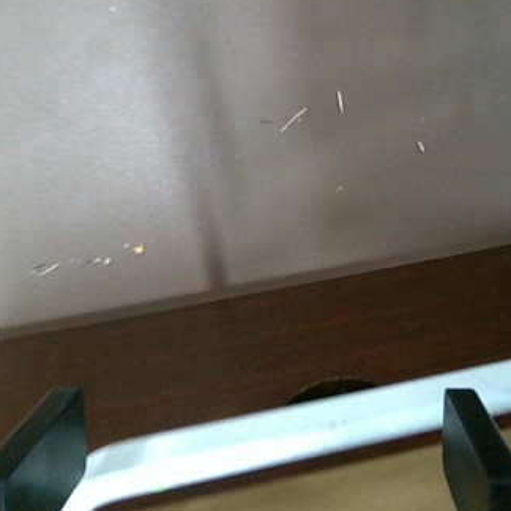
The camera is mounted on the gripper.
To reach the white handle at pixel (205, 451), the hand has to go left.
